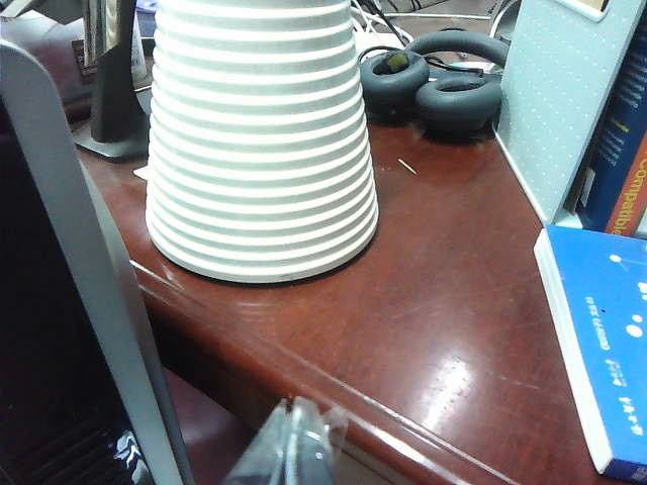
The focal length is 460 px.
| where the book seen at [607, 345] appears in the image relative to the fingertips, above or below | Above. |
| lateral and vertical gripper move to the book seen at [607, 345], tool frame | 15.1 cm to the right / 8.3 cm down. |
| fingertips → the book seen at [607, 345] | 21.1 cm. |
